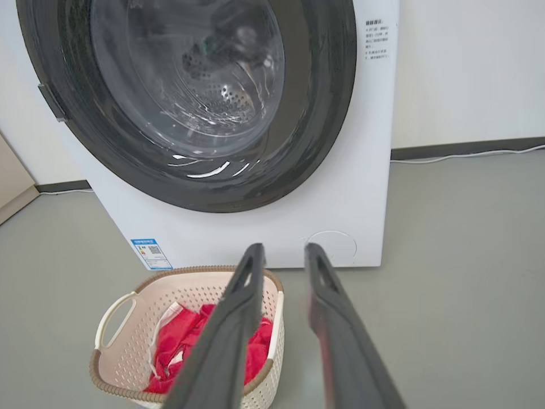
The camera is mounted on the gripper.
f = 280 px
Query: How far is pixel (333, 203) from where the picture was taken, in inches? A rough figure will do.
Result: About 21 inches
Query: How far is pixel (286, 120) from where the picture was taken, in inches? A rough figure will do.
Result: About 17 inches
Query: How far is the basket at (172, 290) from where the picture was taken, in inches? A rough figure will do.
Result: About 23 inches
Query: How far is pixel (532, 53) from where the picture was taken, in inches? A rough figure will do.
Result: About 30 inches
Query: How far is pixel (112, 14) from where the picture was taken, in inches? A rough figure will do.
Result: About 16 inches
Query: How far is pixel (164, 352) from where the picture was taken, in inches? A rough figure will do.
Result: About 21 inches
